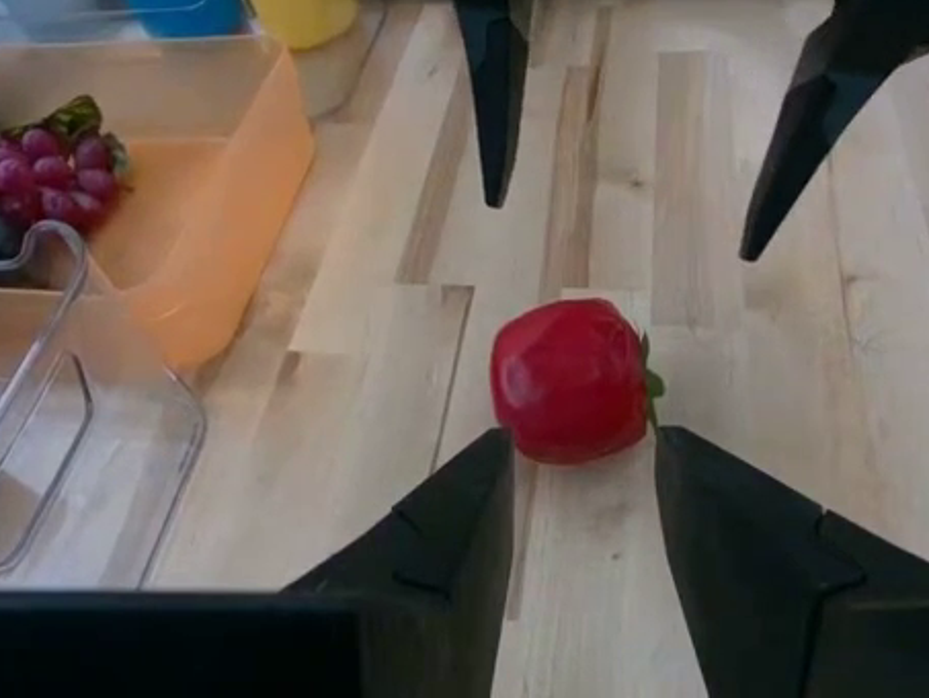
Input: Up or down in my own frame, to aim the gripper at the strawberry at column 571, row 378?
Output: down
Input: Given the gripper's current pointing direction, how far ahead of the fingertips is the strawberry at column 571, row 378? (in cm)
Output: 11.6 cm
